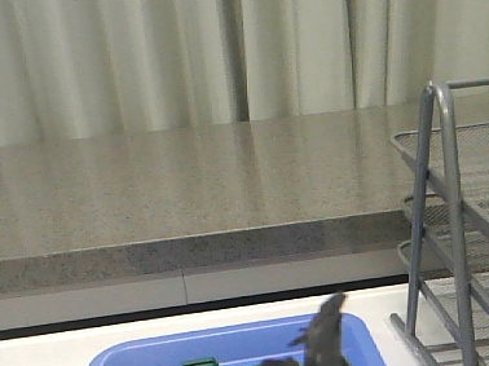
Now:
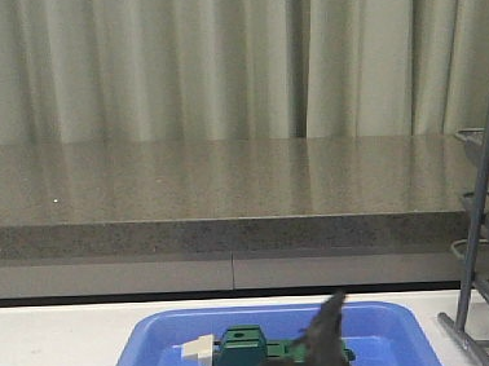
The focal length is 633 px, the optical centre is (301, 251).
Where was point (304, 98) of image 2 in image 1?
[244, 81]
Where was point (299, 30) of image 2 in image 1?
[231, 11]
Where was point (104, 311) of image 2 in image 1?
[57, 341]
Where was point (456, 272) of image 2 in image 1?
[405, 266]
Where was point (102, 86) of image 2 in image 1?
[32, 84]
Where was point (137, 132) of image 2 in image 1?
[74, 130]
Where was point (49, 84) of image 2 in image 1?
out of view
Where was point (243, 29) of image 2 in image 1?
[174, 14]
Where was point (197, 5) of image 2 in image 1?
out of view
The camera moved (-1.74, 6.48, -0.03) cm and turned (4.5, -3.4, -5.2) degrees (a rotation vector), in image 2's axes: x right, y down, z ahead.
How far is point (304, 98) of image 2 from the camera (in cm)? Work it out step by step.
In image 1: (244, 81)
Lens distortion: small
Corrected for the turn = (244, 81) rotated by (-4.5, 3.4, 5.2) degrees = (295, 131)
Parallax in y = 131 − 98 = 33 px
Pixels from centre = 131 − 251 = -120 px
Depth = (focal length × move down − pixels from centre × move ahead) ÷ parallax = (633 × 6.48 − (-120) × (-0.03)) ÷ 33 = (4101.84 − 3.6) ÷ 33 = 4098.24 ÷ 33 = 124.2 cm
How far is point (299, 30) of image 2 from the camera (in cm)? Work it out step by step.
In image 1: (231, 11)
Lens distortion: small
Corrected for the turn = (231, 11) rotated by (-4.5, 3.4, 5.2) degrees = (289, 64)
Parallax in y = 64 − 30 = 34 px
Pixels from centre = 64 − 251 = -187 px
Depth = (focal length × move down − pixels from centre × move ahead) ÷ parallax = (633 × 6.48 − (-187) × (-0.03)) ÷ 34 = (4101.84 − 5.61) ÷ 34 = 4096.23 ÷ 34 = 120.5 cm
